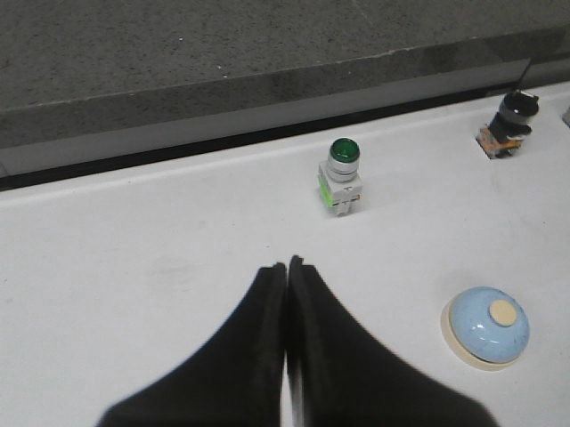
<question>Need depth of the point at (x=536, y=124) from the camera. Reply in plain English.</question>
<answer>In camera coordinates, the point at (x=536, y=124) has a depth of 20.3 inches.</answer>
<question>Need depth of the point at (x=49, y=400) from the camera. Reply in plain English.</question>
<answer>In camera coordinates, the point at (x=49, y=400) has a depth of 12.1 inches.</answer>
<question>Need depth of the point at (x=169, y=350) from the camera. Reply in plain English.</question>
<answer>In camera coordinates, the point at (x=169, y=350) has a depth of 13.2 inches.</answer>
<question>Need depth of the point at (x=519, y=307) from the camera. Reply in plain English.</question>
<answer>In camera coordinates, the point at (x=519, y=307) has a depth of 13.3 inches.</answer>
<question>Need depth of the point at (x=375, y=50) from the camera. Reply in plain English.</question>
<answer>In camera coordinates, the point at (x=375, y=50) has a depth of 16.6 inches.</answer>
